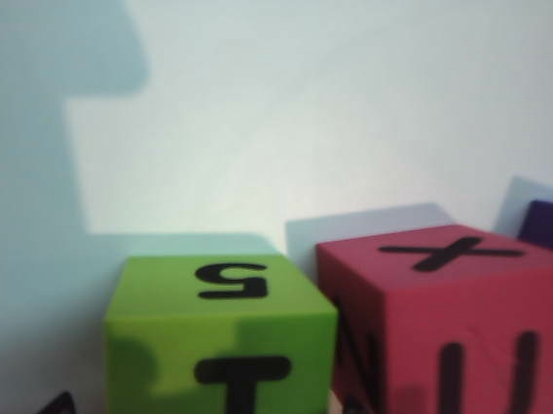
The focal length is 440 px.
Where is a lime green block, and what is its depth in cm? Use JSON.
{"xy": [220, 340], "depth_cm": 9.3}
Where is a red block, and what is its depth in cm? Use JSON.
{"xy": [446, 342], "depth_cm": 10.3}
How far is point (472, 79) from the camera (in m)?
0.141
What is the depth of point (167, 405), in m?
0.095
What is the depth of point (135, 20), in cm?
12.1
